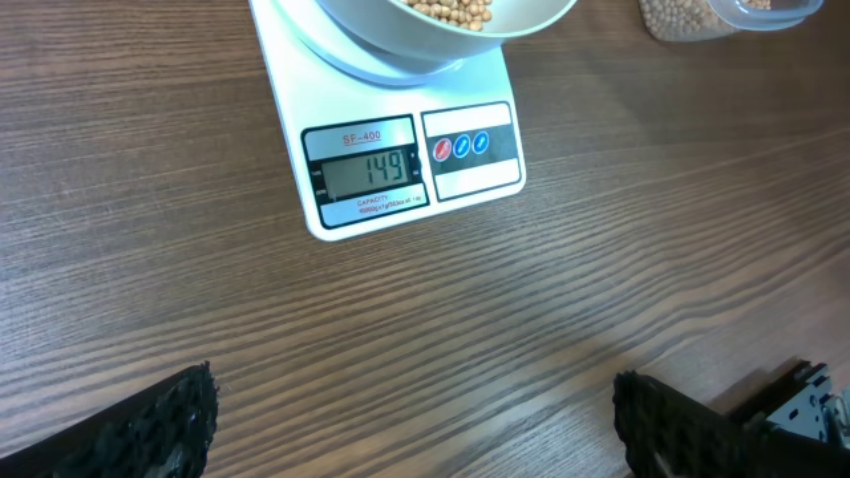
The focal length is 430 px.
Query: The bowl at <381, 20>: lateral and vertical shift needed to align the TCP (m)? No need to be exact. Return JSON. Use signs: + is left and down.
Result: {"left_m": 0.02, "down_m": -0.08}
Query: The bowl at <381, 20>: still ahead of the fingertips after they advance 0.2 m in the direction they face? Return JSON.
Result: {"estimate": false}
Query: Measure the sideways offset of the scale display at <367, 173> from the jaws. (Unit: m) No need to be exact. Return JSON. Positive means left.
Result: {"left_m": 0.03}
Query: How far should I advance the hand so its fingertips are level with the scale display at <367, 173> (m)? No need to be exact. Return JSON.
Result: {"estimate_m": 0.17}
